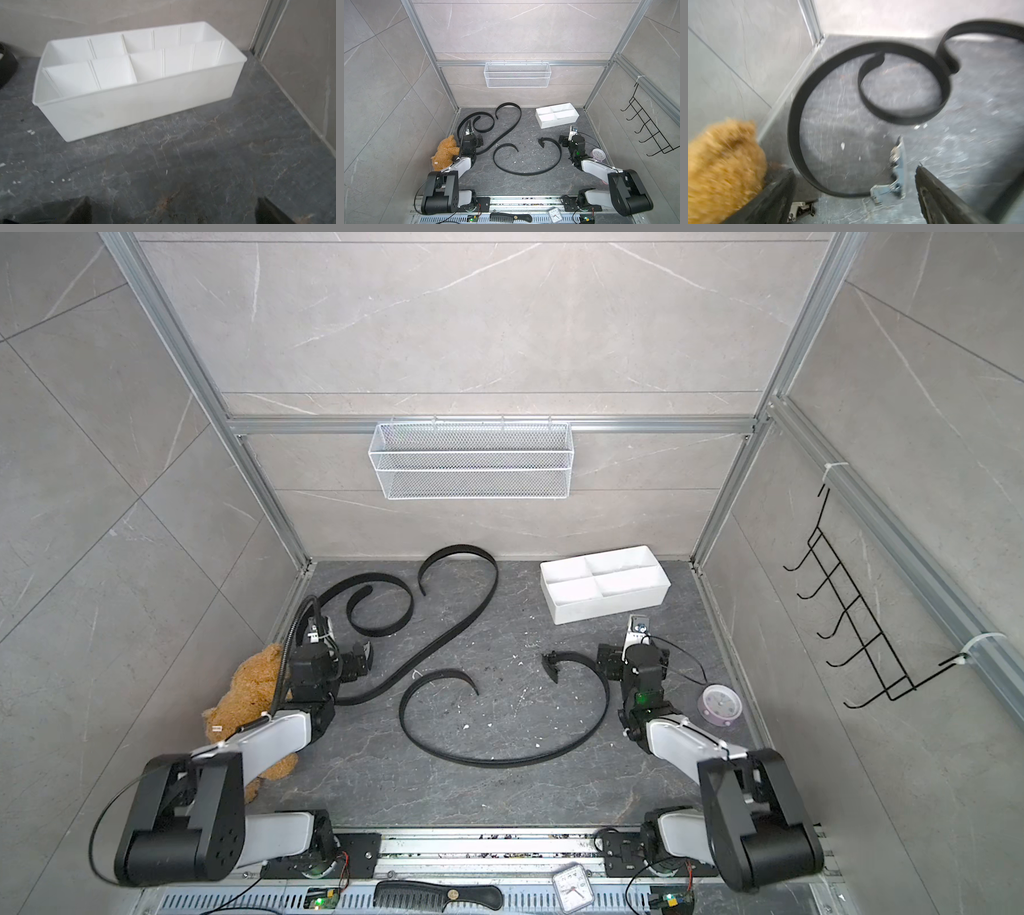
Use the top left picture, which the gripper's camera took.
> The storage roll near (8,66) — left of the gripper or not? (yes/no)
Yes.
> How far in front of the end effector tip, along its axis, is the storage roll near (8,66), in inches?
10.4
